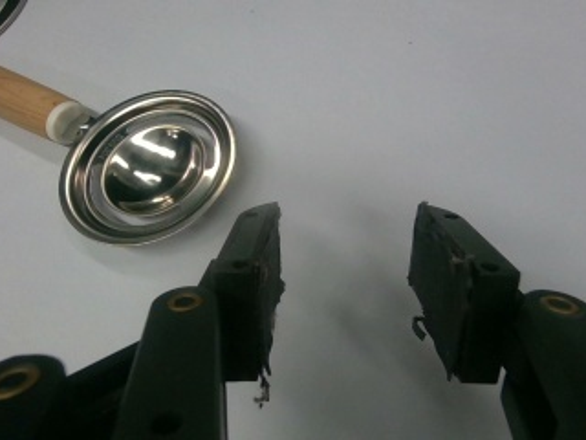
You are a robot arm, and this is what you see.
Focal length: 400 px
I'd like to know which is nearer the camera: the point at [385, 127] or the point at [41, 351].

the point at [41, 351]

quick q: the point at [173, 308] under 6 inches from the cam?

yes

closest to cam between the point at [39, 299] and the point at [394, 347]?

the point at [394, 347]

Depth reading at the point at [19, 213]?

roughly 7 inches

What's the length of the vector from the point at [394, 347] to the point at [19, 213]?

roughly 6 inches

